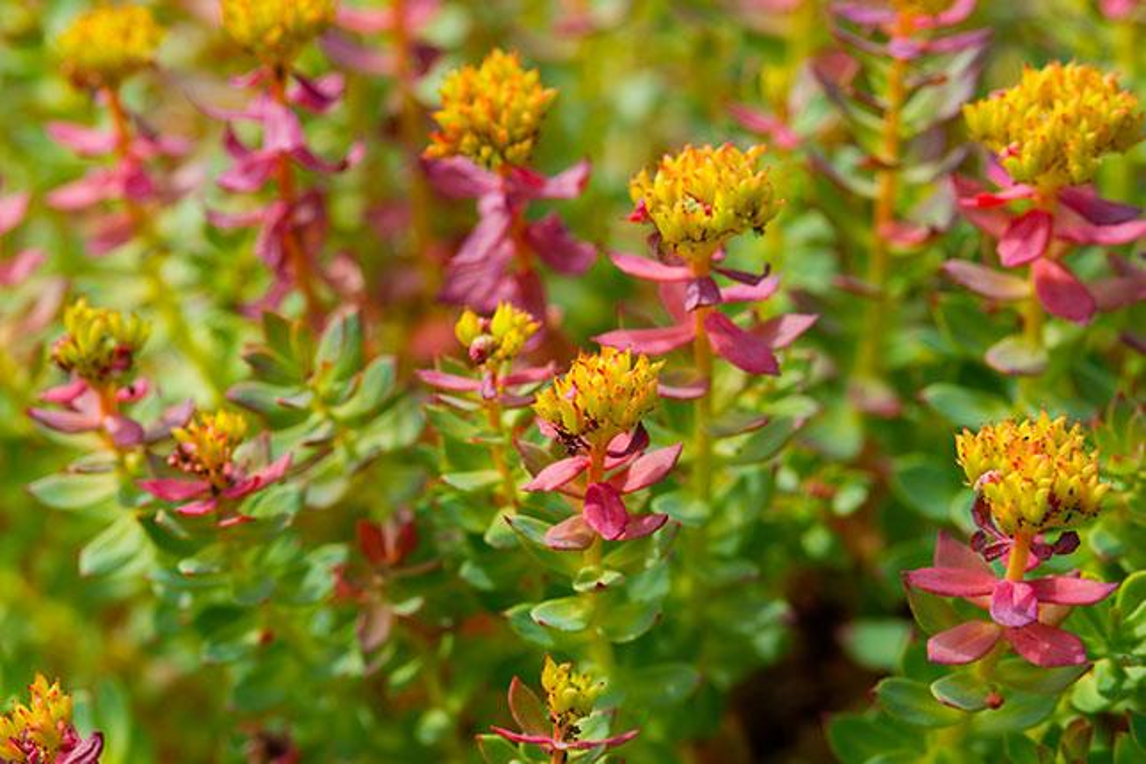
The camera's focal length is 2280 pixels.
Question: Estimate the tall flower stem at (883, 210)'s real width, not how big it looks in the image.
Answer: That'd be about 0.5 centimetres.

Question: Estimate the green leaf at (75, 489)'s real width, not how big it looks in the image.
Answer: That'd be about 0.7 centimetres.

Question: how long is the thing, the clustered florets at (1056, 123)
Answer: About 3.3 centimetres, I think.

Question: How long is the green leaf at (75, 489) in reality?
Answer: Somewhere around 1.8 centimetres.

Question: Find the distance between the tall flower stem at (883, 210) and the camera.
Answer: It's 51.8 centimetres away.

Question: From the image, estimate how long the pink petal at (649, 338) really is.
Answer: Best guess, 2.0 centimetres.

